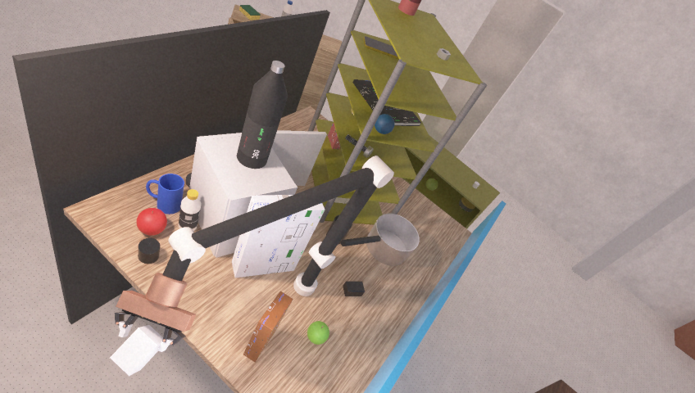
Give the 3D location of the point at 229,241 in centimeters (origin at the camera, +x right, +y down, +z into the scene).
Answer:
(-34.5, 13.4, 118.2)

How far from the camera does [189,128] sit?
1.46 metres

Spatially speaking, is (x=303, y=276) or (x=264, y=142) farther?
(x=303, y=276)

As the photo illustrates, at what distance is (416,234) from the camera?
147.1 centimetres

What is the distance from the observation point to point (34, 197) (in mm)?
2004

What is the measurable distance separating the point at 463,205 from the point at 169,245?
4.891 ft

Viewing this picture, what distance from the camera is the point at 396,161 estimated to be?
1.42 metres

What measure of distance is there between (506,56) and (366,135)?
1.64 m

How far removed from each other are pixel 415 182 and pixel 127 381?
139.7 cm

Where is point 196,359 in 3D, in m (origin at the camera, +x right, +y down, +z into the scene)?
(-0.667, 0.718, 1.777)

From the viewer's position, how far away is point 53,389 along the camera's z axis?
4.997 ft

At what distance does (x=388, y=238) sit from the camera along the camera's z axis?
1.53 metres

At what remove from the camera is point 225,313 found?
3.620ft

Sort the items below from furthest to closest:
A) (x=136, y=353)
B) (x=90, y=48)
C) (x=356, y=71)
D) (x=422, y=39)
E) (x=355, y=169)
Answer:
(x=356, y=71) > (x=355, y=169) > (x=422, y=39) > (x=90, y=48) > (x=136, y=353)

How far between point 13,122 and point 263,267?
6.669 ft

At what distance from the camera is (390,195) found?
1.49 metres

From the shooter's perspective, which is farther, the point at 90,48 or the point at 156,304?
the point at 90,48
